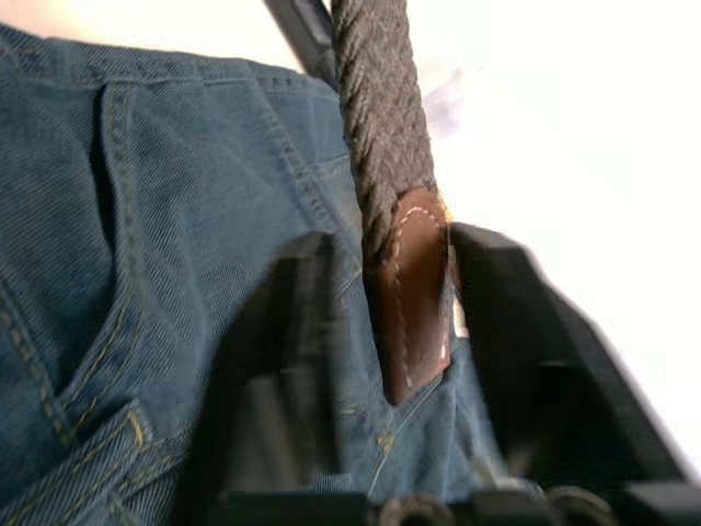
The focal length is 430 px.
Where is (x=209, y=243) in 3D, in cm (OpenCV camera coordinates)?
(-6.2, -0.6, 18.8)

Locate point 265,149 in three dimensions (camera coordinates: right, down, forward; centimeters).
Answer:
(-5.4, -6.8, 27.2)

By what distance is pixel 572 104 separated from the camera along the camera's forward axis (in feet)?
1.90

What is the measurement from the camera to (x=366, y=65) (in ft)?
0.30

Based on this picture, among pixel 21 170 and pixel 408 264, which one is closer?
pixel 408 264

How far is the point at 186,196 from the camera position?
0.616 ft

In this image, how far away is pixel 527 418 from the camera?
6.7 cm

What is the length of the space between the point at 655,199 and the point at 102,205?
2.051 ft

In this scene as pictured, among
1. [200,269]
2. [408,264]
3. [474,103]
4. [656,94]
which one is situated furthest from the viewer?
[474,103]

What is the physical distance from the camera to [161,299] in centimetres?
15.0

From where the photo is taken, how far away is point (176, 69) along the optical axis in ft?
0.73

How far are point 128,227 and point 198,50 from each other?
6.76 inches

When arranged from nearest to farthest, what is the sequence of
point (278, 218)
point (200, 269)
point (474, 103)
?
point (200, 269) < point (278, 218) < point (474, 103)

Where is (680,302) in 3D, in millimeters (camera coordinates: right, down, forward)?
(423, 59, 546)

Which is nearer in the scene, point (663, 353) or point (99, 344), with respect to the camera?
point (99, 344)

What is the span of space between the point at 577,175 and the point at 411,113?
1.919ft

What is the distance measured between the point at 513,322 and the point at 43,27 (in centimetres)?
20.7

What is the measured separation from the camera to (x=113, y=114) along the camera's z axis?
17.0cm

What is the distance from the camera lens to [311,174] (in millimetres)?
312

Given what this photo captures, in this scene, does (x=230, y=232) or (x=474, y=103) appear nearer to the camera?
(x=230, y=232)

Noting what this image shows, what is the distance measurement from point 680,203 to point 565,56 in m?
0.24

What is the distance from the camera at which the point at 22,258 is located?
11.2 cm

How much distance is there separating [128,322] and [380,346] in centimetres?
8.4
